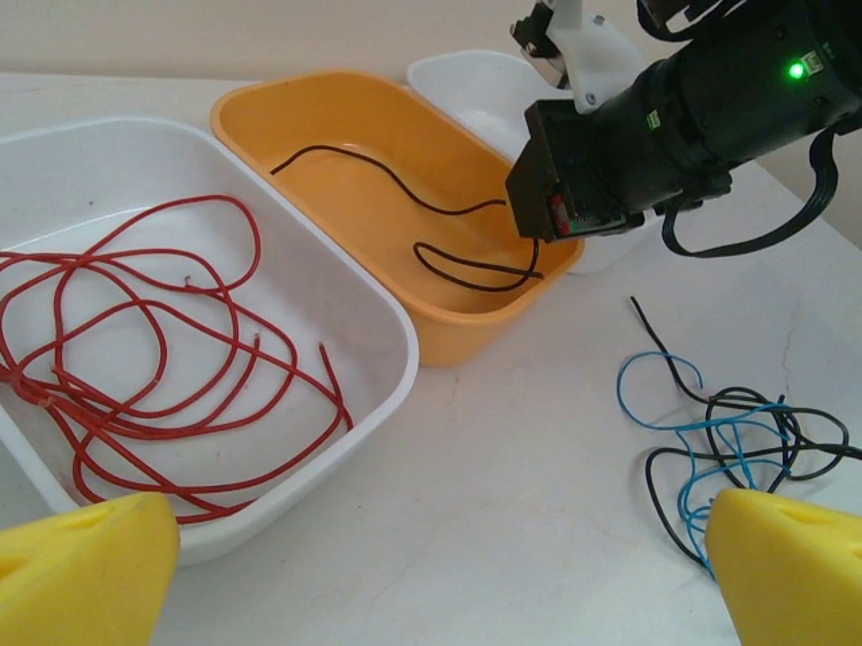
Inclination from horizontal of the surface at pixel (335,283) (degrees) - 84 degrees
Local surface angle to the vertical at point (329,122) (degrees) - 9 degrees
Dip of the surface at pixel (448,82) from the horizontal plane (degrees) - 81 degrees
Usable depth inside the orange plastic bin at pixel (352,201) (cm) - 6.2 cm
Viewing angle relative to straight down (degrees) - 42 degrees
